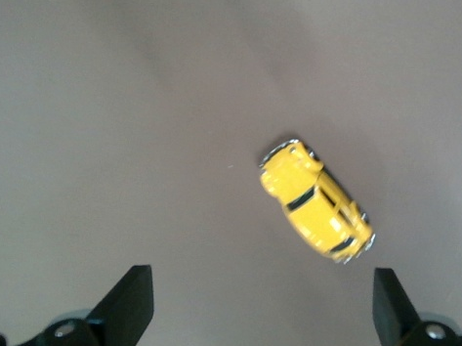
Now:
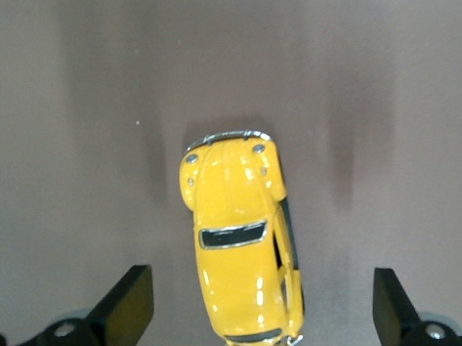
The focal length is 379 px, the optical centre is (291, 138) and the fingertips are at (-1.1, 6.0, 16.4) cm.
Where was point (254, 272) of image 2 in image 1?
[321, 213]
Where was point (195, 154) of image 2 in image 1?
[265, 168]
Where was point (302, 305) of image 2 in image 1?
[363, 218]
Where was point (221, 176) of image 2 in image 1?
[281, 173]
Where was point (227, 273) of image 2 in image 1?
[308, 220]
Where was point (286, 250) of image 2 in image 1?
[335, 194]
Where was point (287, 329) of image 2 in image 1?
[360, 235]
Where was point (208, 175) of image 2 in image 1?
[276, 175]
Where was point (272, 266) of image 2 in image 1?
[328, 206]
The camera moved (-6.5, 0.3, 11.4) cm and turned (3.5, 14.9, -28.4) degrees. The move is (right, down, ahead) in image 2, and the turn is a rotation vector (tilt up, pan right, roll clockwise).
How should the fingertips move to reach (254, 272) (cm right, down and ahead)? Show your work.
Match in image 1: (321, 213)
Lens distortion: small
With the camera's turn undone = (321, 213) rotated by (-3.5, -14.9, 28.4) degrees = (178, 220)
Disparity in x = 178 - 254 = -76 px
Pixels from centre = 178 - 291 = -113 px
Depth = (focal length * move right - pixels from centre * move ahead) / disparity = (379 * (-6.5) - (-113) * 11.4) / (-76) = (-2463.5 - (-1288.2)) / (-76) = -1175.3 / (-76) = 15.5 cm
Right of the camera = (x - centre x) * depth / focal length = (254 - 291) * 15.5 / 379 = -1.5 cm
Down from the camera = (y - centre y) * depth / focal length = (272 - 138) * 15.5 / 379 = 5.5 cm
From the fingertips = (right, down, depth) - fingertips = (-1.5, 5.5, 15.5) - (-1.1, 6.0, 16.4) = (-0.4, -0.5, -0.9) cm
Between the fingers? yes
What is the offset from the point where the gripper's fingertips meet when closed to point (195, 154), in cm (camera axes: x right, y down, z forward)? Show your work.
Match in image 1: (265, 168)
Lens distortion: small
With the camera's turn undone = (265, 168) rotated by (-3.5, -14.9, 28.4) degrees = (147, 151)
Disparity in x = 147 - 195 = -48 px
Pixels from centre = 147 - 291 = -144 px
Depth = (focal length * move right - pixels from centre * move ahead) / disparity = (379 * (-6.5) - (-144) * 11.4) / (-48) = (-2463.5 - (-1641.6)) / (-48) = -821.9 / (-48) = 17.1 cm
Right of the camera = (x - centre x) * depth / focal length = (195 - 291) * 17.1 / 379 = -4.3 cm
Down from the camera = (y - centre y) * depth / focal length = (154 - 138) * 17.1 / 379 = 0.7 cm
From the fingertips = (right, down, depth) - fingertips = (-4.3, 0.7, 17.1) - (-1.1, 6.0, 16.4) = (-3.2, -5.3, 0.7) cm
Between the fingers? no
